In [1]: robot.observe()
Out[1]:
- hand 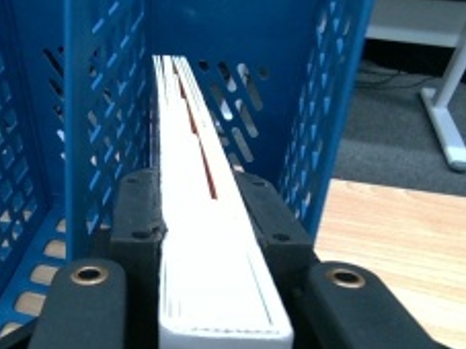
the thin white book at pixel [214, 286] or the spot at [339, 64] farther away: The spot at [339, 64]
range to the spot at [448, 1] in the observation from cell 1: 169 cm
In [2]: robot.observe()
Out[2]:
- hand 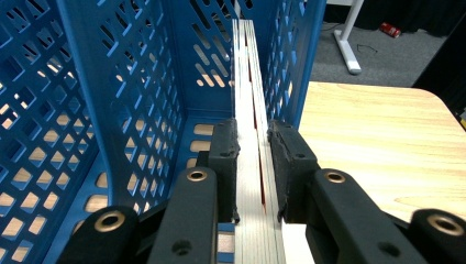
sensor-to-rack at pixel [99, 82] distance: 10 cm
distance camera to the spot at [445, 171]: 25 cm
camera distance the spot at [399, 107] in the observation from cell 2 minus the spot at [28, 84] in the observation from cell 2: 15 cm
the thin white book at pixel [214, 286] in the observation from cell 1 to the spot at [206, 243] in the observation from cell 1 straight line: 1 cm
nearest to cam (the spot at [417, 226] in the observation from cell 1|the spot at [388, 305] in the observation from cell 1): The spot at [388, 305] in the observation from cell 1
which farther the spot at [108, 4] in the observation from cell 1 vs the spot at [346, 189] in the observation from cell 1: The spot at [346, 189] in the observation from cell 1
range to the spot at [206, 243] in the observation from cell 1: 8 cm
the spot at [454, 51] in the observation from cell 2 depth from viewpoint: 84 cm
